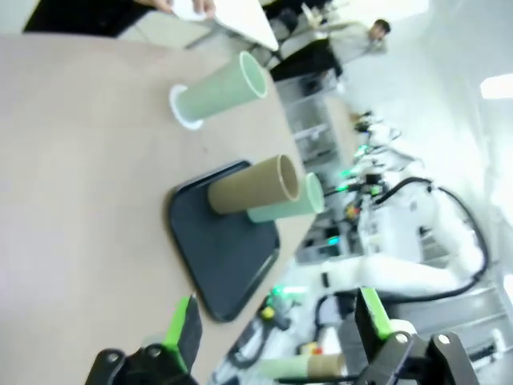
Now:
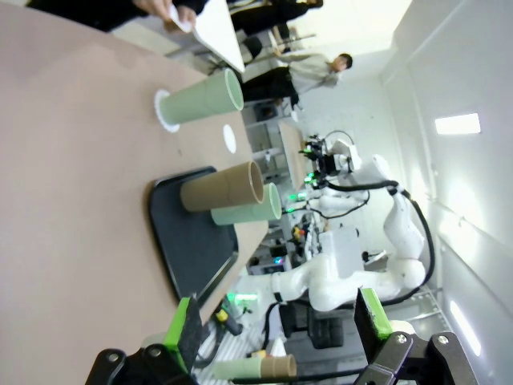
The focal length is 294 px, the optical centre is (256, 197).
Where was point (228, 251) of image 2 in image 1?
[269, 248]
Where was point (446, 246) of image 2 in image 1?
[499, 217]
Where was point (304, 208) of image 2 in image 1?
[357, 184]
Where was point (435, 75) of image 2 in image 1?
[477, 38]
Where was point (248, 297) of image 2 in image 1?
[296, 289]
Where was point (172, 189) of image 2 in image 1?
[198, 192]
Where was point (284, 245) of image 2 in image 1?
[337, 225]
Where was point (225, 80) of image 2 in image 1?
[241, 68]
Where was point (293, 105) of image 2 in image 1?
[338, 77]
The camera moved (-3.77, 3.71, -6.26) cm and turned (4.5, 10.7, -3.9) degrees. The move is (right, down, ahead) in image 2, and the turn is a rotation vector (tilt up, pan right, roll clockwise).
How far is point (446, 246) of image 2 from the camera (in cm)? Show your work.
Match in image 1: (499, 217)
Lens distortion: too large to triangulate
Depth ~ 343.1 cm
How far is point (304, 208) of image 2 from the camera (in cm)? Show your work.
Match in image 1: (357, 184)
Lens distortion: small
Corrected for the turn = (357, 184) rotated by (-4.5, -10.7, 3.9) degrees = (299, 212)
Disparity in x = 299 - 304 = -5 px, too small to triangulate
Depth ~ 245.9 cm
